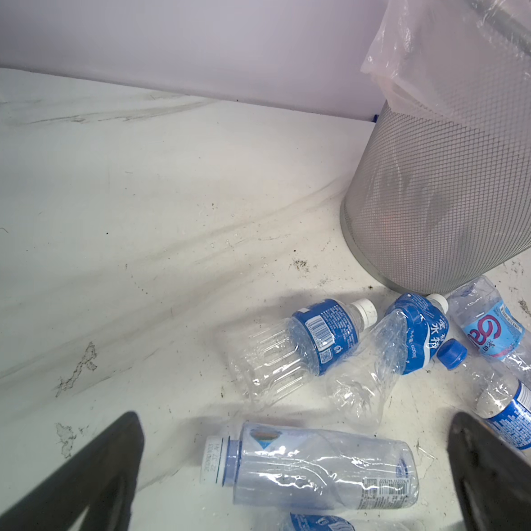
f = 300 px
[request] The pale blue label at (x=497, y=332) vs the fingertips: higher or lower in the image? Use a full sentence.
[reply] In the image, the pale blue label at (x=497, y=332) appears higher than the fingertips.
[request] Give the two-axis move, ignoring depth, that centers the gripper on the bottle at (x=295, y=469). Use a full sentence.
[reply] The horizontal and vertical correction to target the bottle at (x=295, y=469) is 0.0 cm left and 17.3 cm down.
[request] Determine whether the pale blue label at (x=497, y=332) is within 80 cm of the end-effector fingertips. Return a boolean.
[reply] True
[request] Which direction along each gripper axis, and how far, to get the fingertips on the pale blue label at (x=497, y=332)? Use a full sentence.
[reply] The fingertips will meet the pale blue label at (x=497, y=332) after a gripper-frame move of 24.0 cm right, 14.9 cm down and 22.2 cm forward.
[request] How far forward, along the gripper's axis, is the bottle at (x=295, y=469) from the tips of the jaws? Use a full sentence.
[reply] Projected onto the approach axis, the distance from the fingertips to the bottle at (x=295, y=469) comes to 9.1 cm.
